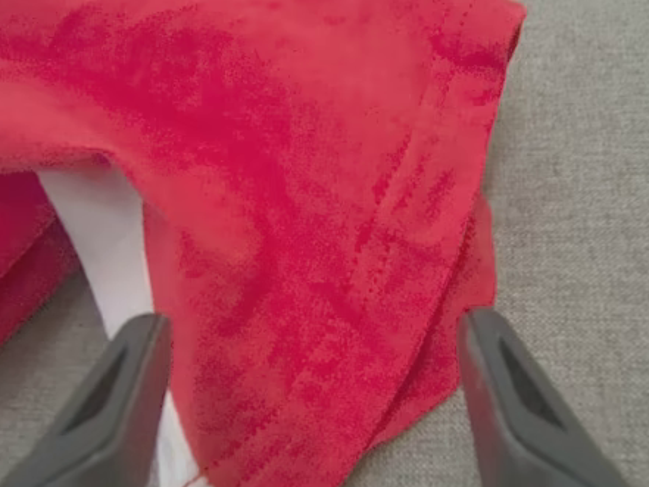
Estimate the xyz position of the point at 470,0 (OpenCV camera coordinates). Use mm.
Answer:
(35, -58, 177)

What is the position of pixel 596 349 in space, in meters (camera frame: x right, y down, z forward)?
(0.057, 0.022, 0.146)

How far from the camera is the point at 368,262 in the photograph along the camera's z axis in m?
0.15

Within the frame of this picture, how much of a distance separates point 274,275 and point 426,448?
0.158 ft

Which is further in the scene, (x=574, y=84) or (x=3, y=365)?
(x=574, y=84)

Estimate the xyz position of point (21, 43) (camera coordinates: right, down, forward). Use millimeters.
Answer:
(-68, -45, 168)

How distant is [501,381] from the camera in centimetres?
9.2

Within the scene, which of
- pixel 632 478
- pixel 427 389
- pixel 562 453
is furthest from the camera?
pixel 427 389

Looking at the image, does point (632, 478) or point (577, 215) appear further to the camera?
point (577, 215)

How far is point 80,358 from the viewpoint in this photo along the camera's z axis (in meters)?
0.17

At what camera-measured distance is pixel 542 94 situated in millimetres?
212

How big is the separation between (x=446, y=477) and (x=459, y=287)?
4.3cm

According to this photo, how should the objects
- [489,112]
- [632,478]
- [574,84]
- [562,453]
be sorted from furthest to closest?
[574,84], [489,112], [632,478], [562,453]

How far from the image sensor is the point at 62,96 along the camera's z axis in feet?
0.53

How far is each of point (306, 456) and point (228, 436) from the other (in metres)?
0.01

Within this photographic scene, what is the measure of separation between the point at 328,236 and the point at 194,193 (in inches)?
1.18

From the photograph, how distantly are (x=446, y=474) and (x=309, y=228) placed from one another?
2.33 inches

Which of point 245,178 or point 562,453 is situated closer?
point 562,453

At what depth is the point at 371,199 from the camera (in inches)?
6.14

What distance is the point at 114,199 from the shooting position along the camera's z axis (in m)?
0.16

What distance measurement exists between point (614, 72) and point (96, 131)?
5.80 inches

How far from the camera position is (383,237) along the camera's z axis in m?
0.15

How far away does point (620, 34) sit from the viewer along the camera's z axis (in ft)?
0.75
